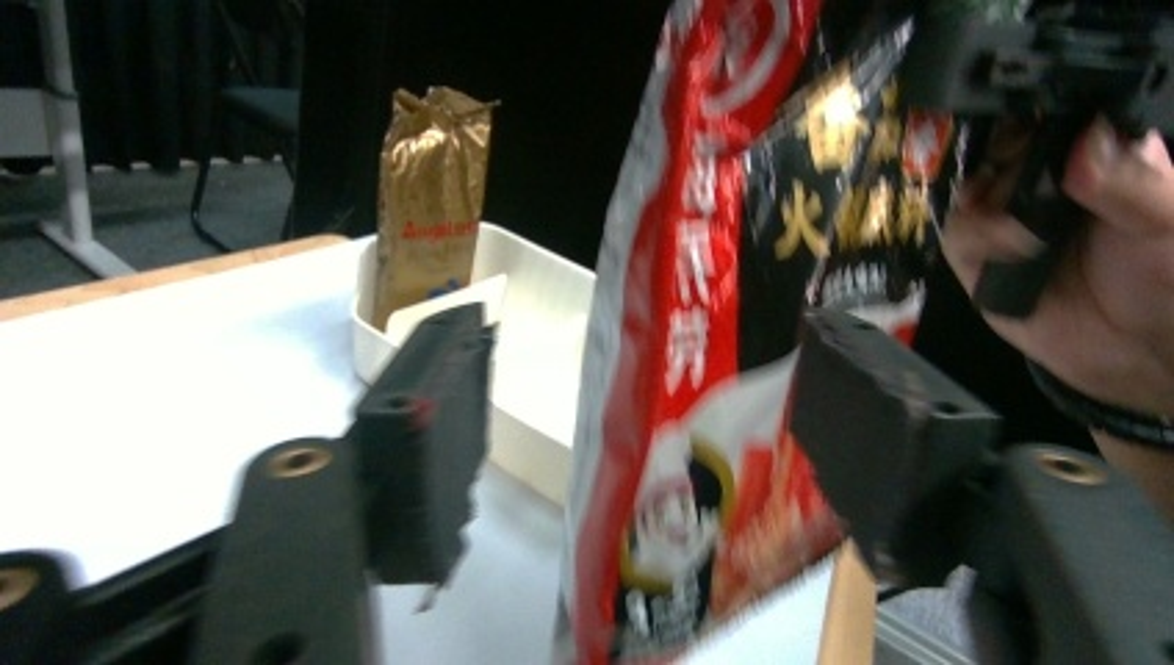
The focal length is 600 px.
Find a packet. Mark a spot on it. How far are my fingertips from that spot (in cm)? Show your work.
Where the fingertips would meet: at (638, 373), depth: about 11.4 cm
Packet: at (433, 162), depth: about 38.8 cm
Forward = object depth - fingertip depth = 38.8 - 11.4 = 27.4 cm
Right of the fingertips: about -10.9 cm
Down from the fingertips: about -11.8 cm
Distance = sqrt(forward^2 + right^2 + down^2) = sqrt(27.4^2 + (-10.9)^2 + (-11.8)^2) = 31.8 cm
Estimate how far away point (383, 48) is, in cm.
127.7
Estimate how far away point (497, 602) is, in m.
0.295
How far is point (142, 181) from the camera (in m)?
2.015
